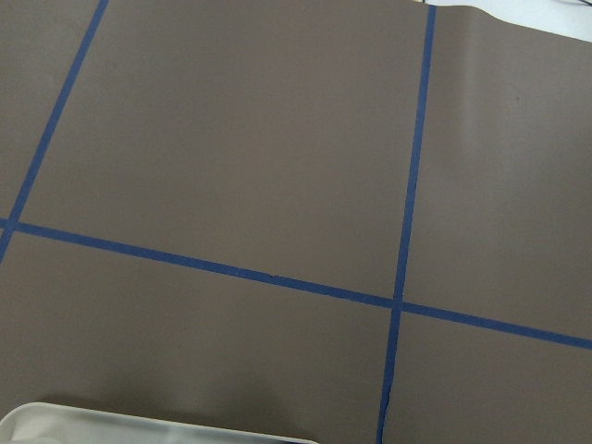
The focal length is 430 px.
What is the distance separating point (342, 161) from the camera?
0.487m

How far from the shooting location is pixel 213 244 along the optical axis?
0.447m

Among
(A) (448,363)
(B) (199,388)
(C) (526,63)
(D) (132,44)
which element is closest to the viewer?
(B) (199,388)

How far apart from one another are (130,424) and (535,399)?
0.394 meters

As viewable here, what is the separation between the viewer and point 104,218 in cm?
44.3

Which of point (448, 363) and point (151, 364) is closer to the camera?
point (151, 364)

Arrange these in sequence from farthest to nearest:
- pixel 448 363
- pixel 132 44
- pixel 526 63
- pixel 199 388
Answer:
pixel 526 63, pixel 132 44, pixel 448 363, pixel 199 388

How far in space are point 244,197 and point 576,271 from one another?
0.377 meters

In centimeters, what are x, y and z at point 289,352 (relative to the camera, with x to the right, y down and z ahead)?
(-0.6, 12.6, 42.3)

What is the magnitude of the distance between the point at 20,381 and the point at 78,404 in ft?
0.188

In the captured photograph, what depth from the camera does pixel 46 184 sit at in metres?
0.448

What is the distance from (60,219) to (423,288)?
1.254ft

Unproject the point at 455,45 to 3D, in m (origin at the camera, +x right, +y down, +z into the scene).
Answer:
(0.202, -0.227, 0.546)

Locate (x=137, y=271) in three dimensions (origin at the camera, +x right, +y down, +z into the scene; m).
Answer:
(-0.160, 0.047, 0.432)

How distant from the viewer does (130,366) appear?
0.406 m

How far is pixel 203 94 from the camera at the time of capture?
49.4 cm

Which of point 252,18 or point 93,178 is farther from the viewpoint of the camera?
point 252,18

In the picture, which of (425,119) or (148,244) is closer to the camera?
(148,244)

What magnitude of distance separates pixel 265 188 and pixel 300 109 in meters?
0.106

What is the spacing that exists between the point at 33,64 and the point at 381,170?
0.412m

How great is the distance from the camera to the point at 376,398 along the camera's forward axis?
16.52 inches

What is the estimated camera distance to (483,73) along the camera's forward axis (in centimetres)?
53.8

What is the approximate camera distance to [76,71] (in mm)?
487
